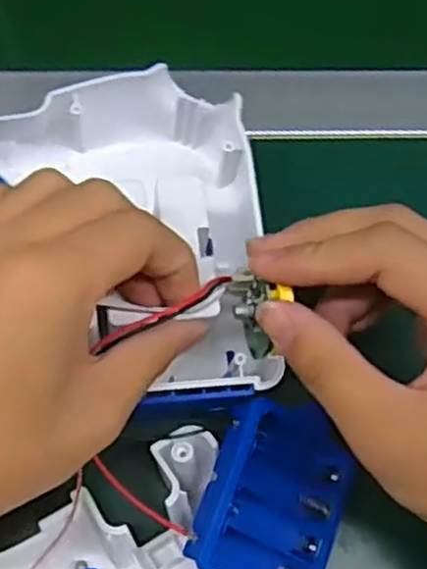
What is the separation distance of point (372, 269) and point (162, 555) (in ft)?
0.47

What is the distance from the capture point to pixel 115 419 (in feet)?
0.82

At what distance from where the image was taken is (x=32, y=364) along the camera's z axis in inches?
8.56

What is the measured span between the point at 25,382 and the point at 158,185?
6.59 inches

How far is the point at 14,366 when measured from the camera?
0.21 metres

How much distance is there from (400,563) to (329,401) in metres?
0.10

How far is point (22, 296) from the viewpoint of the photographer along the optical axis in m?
0.21

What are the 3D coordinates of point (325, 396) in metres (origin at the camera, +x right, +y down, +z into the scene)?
(0.038, 0.039, 0.261)

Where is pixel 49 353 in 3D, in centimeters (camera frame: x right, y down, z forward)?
(-5.0, 2.1, 22.0)

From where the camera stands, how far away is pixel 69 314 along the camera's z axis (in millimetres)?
221

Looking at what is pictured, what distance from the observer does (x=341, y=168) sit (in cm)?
39.1

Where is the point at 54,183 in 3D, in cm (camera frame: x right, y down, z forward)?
(-5.6, -3.5, 25.8)

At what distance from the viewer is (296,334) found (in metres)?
0.26

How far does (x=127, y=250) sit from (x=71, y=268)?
0.073 feet

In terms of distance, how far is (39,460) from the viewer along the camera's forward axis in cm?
23.2

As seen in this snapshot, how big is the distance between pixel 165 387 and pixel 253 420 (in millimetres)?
36

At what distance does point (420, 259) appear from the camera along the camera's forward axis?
24.8cm

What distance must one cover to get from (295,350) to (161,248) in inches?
2.34
